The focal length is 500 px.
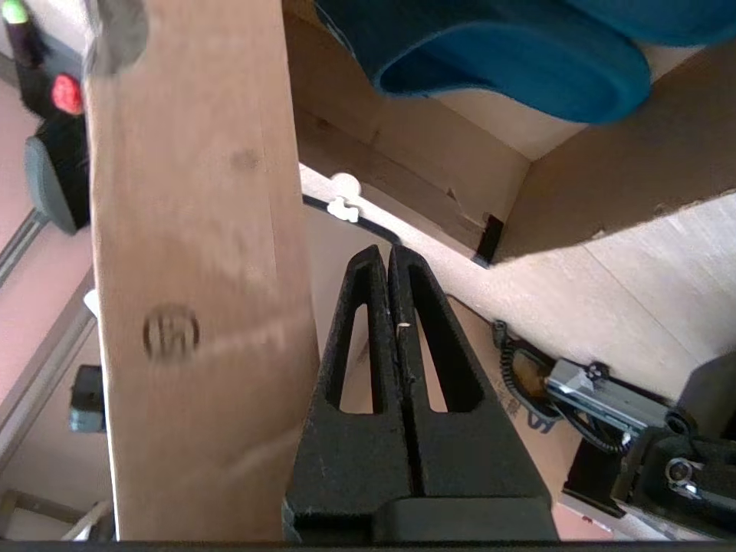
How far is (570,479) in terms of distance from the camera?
1.16 meters

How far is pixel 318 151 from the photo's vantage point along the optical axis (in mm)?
443

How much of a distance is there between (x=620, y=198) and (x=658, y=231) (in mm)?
218

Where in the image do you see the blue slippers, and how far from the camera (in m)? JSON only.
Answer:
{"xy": [512, 54], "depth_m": 0.352}

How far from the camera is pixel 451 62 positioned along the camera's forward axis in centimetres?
38.1

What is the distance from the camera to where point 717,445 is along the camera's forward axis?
0.42m

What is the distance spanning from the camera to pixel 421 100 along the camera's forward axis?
1.584ft

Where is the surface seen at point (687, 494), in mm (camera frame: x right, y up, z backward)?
(262, -180, -414)

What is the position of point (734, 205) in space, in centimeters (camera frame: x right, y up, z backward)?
(32.2, 6.2, -44.5)

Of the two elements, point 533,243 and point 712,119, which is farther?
point 533,243

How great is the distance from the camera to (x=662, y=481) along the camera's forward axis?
0.44 metres

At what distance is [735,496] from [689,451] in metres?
0.06

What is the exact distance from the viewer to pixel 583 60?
0.33m

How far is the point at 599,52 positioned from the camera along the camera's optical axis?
1.084ft

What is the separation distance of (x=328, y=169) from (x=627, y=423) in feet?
2.84

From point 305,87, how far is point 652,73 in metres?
0.28
